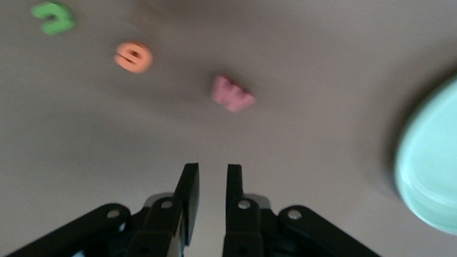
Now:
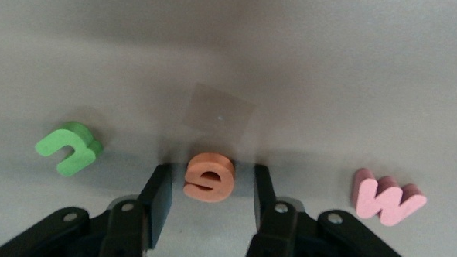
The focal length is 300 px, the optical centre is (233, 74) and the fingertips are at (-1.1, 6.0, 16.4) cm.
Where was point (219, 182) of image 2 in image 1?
[140, 59]
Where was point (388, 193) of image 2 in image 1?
[234, 90]
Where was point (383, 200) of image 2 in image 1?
[230, 93]
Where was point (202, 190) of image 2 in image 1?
[128, 62]
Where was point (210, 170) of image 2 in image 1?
[135, 51]
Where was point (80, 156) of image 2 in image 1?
[61, 24]
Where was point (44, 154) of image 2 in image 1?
[36, 15]
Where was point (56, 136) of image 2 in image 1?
[47, 6]
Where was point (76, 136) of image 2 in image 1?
[61, 11]
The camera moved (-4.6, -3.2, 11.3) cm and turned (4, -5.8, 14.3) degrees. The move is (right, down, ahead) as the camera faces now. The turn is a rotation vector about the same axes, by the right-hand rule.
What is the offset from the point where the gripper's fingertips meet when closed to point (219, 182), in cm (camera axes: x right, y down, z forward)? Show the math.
Same point in image 1: (140, 59)
Lens distortion: small
With the camera's turn undone = (140, 59) rotated by (-4, 5.8, -14.3) degrees = (174, 99)
Parallax in y = 99 − 182 = -83 px
Pixels from centre = 99 − 74 = 25 px
Depth = (focal length × move down − pixels from centre × move ahead) ÷ parallax = (300 × (-3.2) − 25 × 11.3) ÷ (-83) = (-960 − 282.5) ÷ (-83) = -1242.5 ÷ (-83) = 15.0 cm
Right of the camera = (x − centre x) × depth ÷ focal length = (219 − 233) × 15.0 ÷ 300 = -0.7 cm
Down from the camera = (y − centre y) × depth ÷ focal length = (182 − 74) × 15.0 ÷ 300 = 5.4 cm
From the fingertips = (right, down, depth) − fingertips = (-0.7, 5.4, 15.0) − (-1.1, 6.0, 16.4) = (0.4, -0.6, -1.4) cm
Between the fingers? yes
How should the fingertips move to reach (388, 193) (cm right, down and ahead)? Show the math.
Same point in image 1: (234, 90)
Lens distortion: small
With the camera's turn undone = (234, 90) rotated by (-4, 5.8, -14.3) degrees = (271, 107)
Parallax in x = 271 − 388 = -117 px
Pixels from centre = 271 − 233 = 38 px
Depth = (focal length × move right − pixels from centre × move ahead) ÷ parallax = (300 × (-4.6) − 38 × 11.3) ÷ (-117) = (-1380 − 429.4) ÷ (-117) = -1809.4 ÷ (-117) = 15.5 cm
Right of the camera = (x − centre x) × depth ÷ focal length = (388 − 233) × 15.5 ÷ 300 = 8.0 cm
Down from the camera = (y − centre y) × depth ÷ focal length = (193 − 74) × 15.5 ÷ 300 = 6.1 cm
From the fingertips = (right, down, depth) − fingertips = (8.0, 6.1, 15.5) − (-1.1, 6.0, 16.4) = (9.1, 0.1, -0.9) cm
Between the fingers? no
